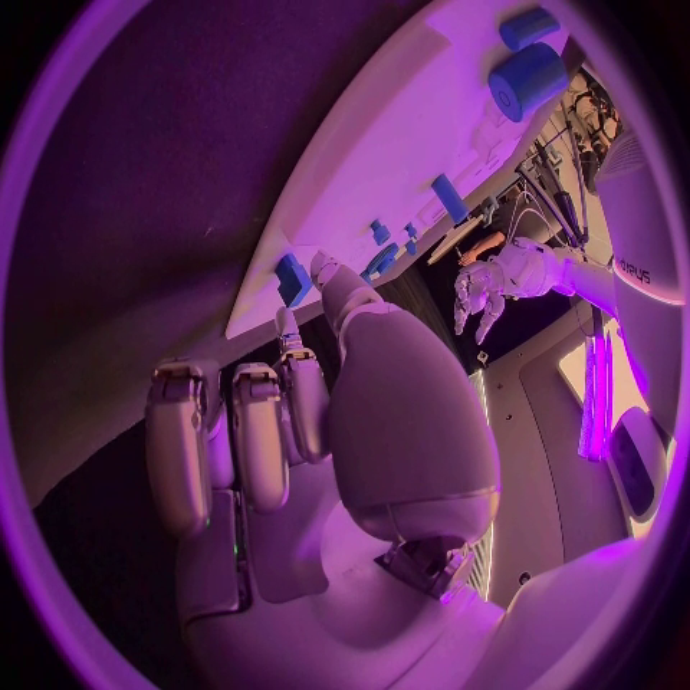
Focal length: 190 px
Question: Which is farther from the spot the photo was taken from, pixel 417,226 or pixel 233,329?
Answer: pixel 417,226

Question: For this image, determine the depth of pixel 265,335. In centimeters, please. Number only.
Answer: 26.1

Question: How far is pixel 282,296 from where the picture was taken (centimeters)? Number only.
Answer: 13.6

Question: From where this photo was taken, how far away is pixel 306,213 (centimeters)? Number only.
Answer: 8.7

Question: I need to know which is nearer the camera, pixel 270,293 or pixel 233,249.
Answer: pixel 233,249

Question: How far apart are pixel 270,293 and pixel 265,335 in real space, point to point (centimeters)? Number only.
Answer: 11.1

